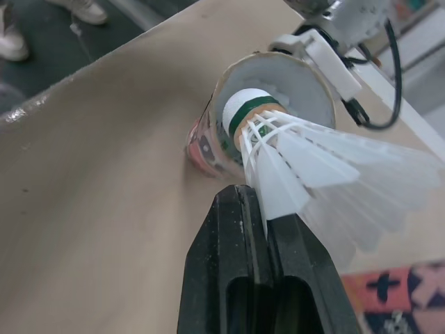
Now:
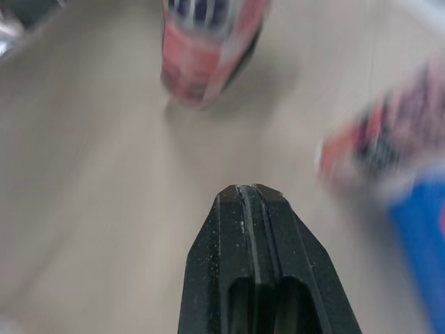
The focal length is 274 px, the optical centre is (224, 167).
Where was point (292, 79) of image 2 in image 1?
hidden
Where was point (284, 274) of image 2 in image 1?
on the gripper
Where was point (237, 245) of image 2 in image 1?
on the gripper
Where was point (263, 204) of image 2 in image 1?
on the gripper
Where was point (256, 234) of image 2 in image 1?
on the gripper
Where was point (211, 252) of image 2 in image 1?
on the gripper
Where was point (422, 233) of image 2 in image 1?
out of view
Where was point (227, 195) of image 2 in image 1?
on the gripper
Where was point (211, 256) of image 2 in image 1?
on the gripper
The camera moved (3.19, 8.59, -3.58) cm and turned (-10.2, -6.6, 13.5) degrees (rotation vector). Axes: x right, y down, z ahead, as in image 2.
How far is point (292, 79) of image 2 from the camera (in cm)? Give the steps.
Match in image 1: hidden, so can't triangulate
Estimated depth ≈ 32.8 cm
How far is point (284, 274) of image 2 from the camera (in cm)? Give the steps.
Match in image 1: it moves with the camera, so can't triangulate
Estimated depth ≈ 5.7 cm
